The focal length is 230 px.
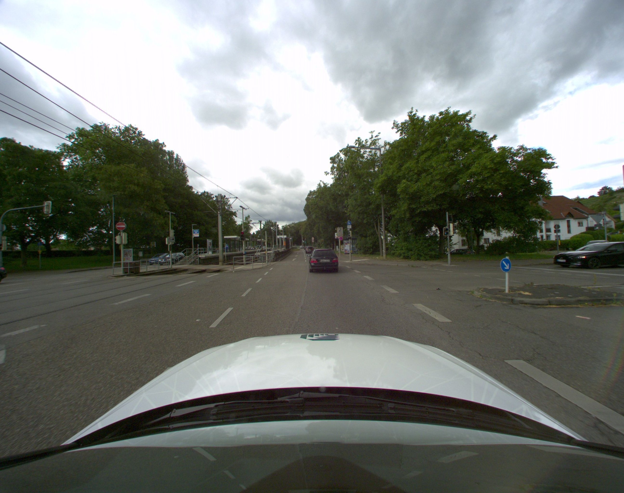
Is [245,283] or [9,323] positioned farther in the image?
[245,283]

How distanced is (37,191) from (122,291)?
31.4 meters

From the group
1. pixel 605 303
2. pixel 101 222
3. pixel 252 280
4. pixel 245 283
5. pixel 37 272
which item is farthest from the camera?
pixel 101 222

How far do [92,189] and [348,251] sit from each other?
1823 inches

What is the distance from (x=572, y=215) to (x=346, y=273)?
60369 mm

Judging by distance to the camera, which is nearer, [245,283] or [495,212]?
[245,283]

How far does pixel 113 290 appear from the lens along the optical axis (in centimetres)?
900

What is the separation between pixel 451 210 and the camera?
1841 centimetres

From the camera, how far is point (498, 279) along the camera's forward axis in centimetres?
994

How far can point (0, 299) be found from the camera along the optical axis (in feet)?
26.2

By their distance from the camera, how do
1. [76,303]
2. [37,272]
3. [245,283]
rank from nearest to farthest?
[76,303]
[245,283]
[37,272]

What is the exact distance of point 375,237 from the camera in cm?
2919

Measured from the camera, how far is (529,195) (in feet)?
55.5

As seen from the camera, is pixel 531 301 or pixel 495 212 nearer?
pixel 531 301

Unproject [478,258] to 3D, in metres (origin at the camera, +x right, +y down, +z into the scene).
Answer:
(13.74, 1.14, 19.72)

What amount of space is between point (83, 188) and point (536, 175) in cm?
6017

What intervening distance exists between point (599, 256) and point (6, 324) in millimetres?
23575

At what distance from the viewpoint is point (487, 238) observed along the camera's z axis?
1766 inches

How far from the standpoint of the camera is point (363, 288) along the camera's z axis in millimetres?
8252

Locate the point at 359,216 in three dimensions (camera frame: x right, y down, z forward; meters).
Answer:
(4.93, -3.18, 26.45)

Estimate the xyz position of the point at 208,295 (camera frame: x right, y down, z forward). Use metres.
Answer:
(-3.49, 1.62, 7.54)

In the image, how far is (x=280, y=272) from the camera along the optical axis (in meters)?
14.3

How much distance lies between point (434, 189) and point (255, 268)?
555 inches
